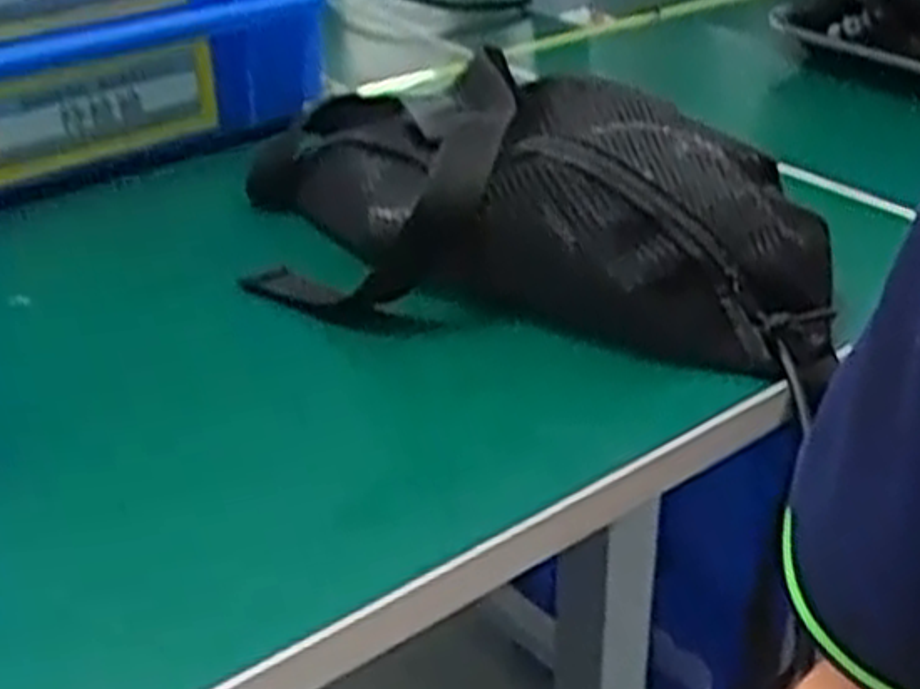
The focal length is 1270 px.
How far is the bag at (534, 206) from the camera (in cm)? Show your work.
Edge pixels: (249, 171), (834, 267)
Physical span ≈ 26.0 cm
Span in the image = √((834 − 249)² + (267 − 171)²) = 593 px
Depth = focal length × physical span / span in the image = 1270 × 26.0 / 593 = 55.7 cm
